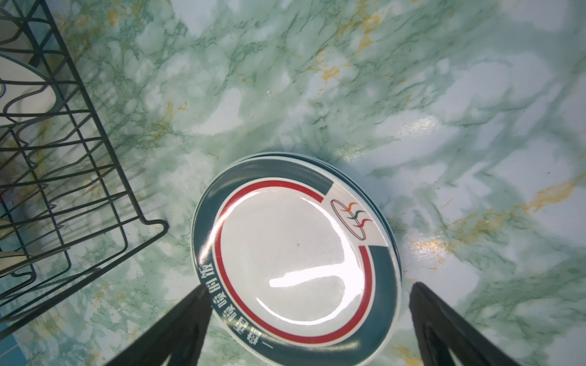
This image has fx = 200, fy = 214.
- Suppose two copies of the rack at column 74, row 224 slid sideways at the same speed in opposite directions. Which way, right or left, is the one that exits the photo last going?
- right
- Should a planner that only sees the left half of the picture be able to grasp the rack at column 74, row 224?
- yes
